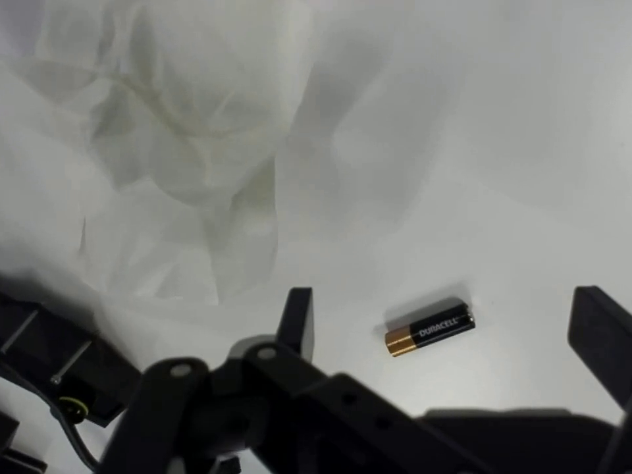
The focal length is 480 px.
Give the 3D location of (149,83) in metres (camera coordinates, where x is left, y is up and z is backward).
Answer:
(0.073, 0.068, -0.222)

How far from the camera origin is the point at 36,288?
0.302m

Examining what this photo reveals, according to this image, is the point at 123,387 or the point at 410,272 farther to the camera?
the point at 123,387

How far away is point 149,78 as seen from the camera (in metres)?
0.221

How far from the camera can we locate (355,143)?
0.222 meters

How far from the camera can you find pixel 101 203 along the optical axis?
0.260 meters

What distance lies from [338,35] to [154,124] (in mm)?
93

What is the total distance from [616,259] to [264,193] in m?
0.178

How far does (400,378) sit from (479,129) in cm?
16.4

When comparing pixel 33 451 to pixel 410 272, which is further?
pixel 33 451

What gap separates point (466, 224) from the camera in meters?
0.235

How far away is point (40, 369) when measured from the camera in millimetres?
270

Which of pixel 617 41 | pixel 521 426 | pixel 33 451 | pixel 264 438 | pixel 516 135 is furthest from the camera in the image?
pixel 33 451

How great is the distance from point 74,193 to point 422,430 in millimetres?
236

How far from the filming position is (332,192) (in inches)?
9.34

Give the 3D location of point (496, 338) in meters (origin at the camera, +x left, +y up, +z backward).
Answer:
(-0.104, -0.058, -0.270)

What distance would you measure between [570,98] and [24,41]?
9.26 inches

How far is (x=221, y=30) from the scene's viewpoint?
0.671 feet

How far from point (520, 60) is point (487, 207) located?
0.069m

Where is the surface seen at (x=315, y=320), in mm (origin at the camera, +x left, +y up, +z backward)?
(0, -49, -283)

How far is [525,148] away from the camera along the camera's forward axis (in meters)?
0.211

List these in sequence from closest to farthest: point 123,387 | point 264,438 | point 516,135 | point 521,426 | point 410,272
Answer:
point 521,426
point 264,438
point 516,135
point 410,272
point 123,387

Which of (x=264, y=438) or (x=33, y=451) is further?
(x=33, y=451)
